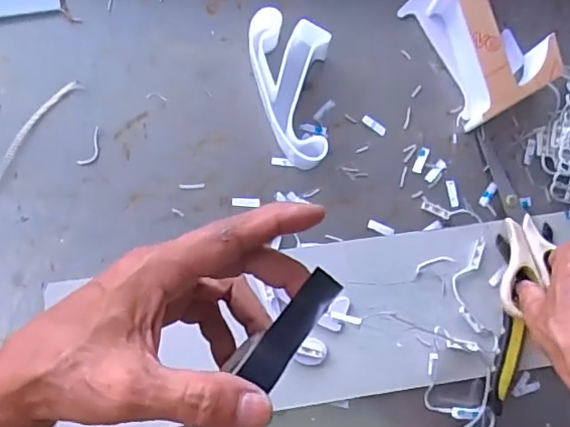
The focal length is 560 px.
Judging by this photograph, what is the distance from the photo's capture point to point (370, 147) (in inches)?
21.09

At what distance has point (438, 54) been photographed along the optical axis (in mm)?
551

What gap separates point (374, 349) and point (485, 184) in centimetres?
18.9

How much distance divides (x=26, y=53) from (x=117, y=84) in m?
0.09

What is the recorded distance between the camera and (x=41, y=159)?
513 mm

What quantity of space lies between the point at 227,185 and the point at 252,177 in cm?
2.4

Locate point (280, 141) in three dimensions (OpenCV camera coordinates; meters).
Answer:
(-0.004, -0.067, 0.526)

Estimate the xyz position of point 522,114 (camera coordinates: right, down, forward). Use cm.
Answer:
(23.0, -9.6, 55.1)

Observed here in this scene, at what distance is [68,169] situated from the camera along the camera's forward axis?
51.1cm

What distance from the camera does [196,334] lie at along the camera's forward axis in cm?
32.5

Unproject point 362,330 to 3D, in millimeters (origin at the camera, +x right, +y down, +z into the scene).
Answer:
(70, 106, 510)

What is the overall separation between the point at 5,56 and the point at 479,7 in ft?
1.41

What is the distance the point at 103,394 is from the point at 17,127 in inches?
14.18

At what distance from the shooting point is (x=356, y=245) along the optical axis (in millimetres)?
523

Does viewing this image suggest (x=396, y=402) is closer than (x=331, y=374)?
No

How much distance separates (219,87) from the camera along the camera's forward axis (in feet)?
1.74

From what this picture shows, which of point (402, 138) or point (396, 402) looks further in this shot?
point (396, 402)

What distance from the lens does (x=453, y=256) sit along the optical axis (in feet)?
1.72

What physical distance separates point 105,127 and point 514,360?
1.399ft

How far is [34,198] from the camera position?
0.51 meters

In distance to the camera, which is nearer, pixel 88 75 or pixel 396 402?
pixel 88 75
